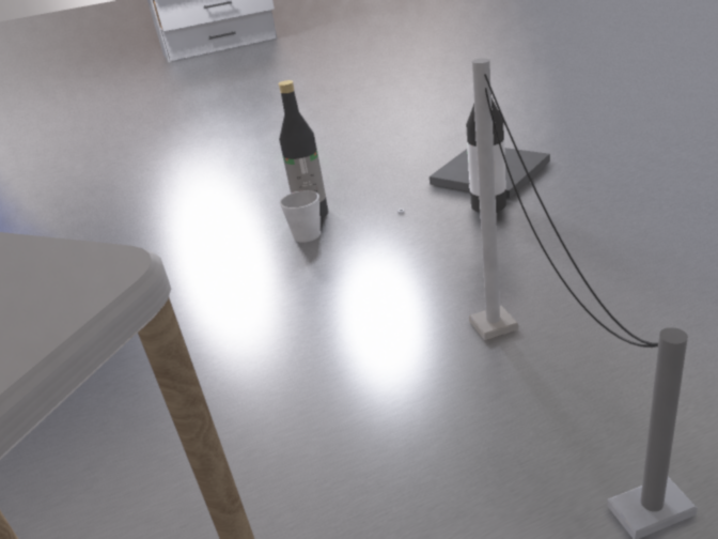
Input: What's the distance from my viewpoint to the spot at <640, 533>?
(1) 2.3 ft
(2) 1.3 ft
(3) 0.4 ft
(4) 0.8 ft
Output: 1
Input: How far is the cup at pixel <302, 216> from me, looking through this camera?
(1) 4.5 ft
(2) 2.2 ft
Output: 1
Input: please estimate depth for the spot at <294, 121>
(1) 1.1 ft
(2) 2.2 ft
(3) 4.6 ft
Output: 3
Input: How much extra depth does the spot at <512, 162> have over the spot at <123, 505>?
(1) 2.2 ft
(2) 3.3 ft
Output: 1
Input: How far is the spot at <342, 256> from me, looking through this camera?
(1) 4.4 ft
(2) 9.3 ft
Output: 1
Input: How far away does the bottle at pixel <300, 149> sit from the point where this was shot?
(1) 2.4 ft
(2) 1.2 ft
(3) 4.6 ft
Output: 3
